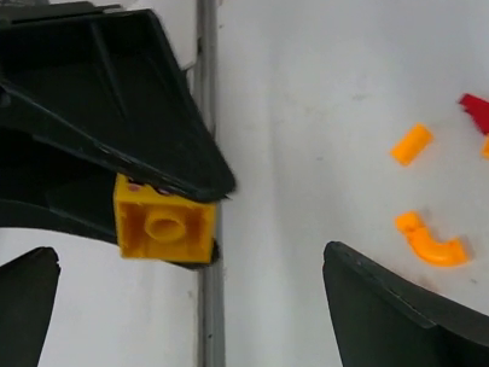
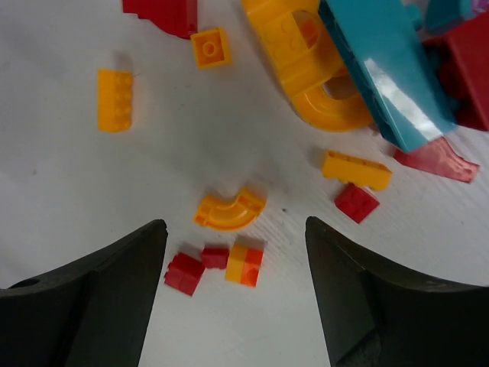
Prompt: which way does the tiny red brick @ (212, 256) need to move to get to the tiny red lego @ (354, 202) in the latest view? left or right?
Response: Right

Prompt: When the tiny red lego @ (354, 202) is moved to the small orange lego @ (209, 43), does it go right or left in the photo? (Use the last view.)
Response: Left

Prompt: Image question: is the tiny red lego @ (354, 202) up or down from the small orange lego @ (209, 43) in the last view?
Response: Down

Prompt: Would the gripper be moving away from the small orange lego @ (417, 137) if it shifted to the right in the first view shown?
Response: No

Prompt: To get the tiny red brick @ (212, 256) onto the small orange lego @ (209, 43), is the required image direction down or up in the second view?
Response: Up

